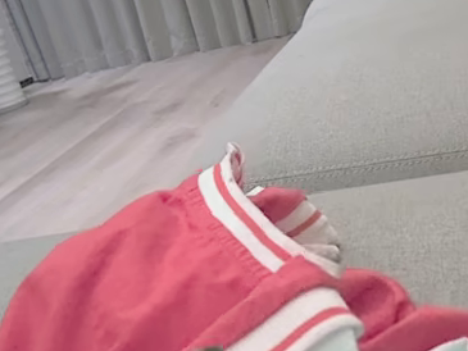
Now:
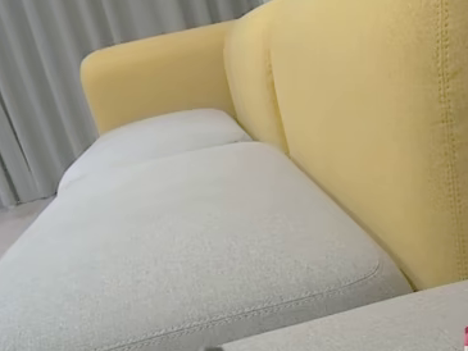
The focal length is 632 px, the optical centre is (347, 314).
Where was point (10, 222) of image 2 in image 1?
[248, 57]
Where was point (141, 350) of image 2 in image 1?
[411, 167]
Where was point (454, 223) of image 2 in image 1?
out of view
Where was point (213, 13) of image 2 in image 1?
out of view
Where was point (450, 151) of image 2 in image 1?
out of view
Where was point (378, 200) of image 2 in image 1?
out of view
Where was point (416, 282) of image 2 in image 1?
out of view
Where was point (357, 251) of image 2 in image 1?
out of view
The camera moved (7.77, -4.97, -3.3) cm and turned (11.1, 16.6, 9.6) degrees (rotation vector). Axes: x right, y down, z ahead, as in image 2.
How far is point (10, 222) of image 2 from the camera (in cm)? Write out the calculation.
In image 1: (248, 57)
Lens distortion: small
Corrected for the turn = (248, 57) rotated by (-11.1, -16.6, -9.6) degrees = (23, 209)
Shift in x = 23 − 10 = 13 px
Pixels from centre = 23 − 347 = -324 px
Depth = (focal length × move right − pixels from centre × move ahead) ÷ shift = (632 × 7.77 − (-324) × (-3.3)) ÷ 13 = (4910.64 − 1069.2) ÷ 13 = 3841.44 ÷ 13 = 295.5 cm
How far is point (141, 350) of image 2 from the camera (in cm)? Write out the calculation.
In image 1: (411, 167)
Lens distortion: small
Corrected for the turn = (411, 167) rotated by (-11.1, -16.6, -9.6) degrees = (212, 298)
Shift in x = 212 − 141 = 71 px
Pixels from centre = 212 − 347 = -135 px
Depth = (focal length × move right − pixels from centre × move ahead) ÷ shift = (632 × 7.77 − (-135) × (-3.3)) ÷ 71 = (4910.64 − 445.5) ÷ 71 = 4465.14 ÷ 71 = 62.9 cm
